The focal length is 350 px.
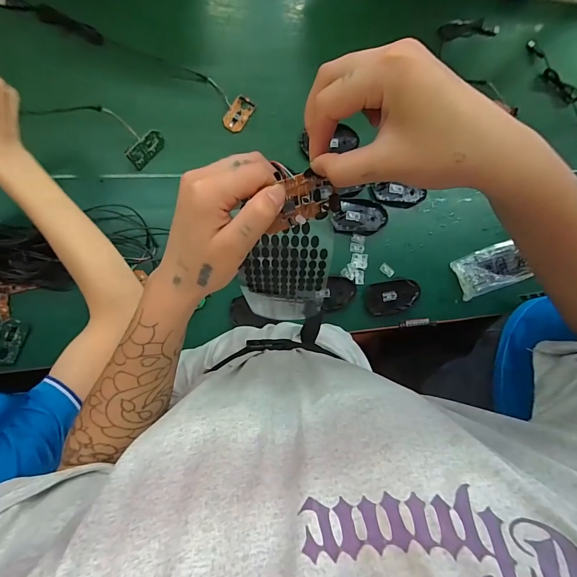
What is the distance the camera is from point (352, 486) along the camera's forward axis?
0.616ft

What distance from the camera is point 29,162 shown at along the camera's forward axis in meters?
0.396

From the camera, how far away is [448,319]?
729 millimetres

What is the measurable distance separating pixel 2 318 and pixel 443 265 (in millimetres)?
778

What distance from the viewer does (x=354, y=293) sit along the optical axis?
2.196ft

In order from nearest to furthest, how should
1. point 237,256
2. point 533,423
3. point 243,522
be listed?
point 243,522 < point 237,256 < point 533,423

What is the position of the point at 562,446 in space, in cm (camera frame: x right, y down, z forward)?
(18.2, 10.5, 23.2)

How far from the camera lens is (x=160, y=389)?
311 mm

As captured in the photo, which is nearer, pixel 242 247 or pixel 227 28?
pixel 242 247

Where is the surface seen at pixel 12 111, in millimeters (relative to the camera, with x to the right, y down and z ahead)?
(-302, -194, 383)

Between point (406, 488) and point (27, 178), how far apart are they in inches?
18.33

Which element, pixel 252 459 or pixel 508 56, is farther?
pixel 508 56

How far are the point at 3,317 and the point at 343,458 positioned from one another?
57.5 cm

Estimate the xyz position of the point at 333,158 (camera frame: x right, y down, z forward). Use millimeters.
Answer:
(28, -81, 219)

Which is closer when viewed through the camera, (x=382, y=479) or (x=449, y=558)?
(x=449, y=558)

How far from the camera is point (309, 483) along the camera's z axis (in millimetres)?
185

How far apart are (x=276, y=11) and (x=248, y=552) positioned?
841 mm

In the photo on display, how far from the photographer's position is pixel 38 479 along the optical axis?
26.6 cm

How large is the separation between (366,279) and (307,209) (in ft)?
1.439

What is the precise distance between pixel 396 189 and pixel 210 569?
67.6 cm

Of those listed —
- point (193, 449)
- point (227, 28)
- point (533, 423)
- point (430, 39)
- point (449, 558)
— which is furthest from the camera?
point (430, 39)

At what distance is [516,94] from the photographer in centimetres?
88.3

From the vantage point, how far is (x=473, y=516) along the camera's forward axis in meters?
0.170
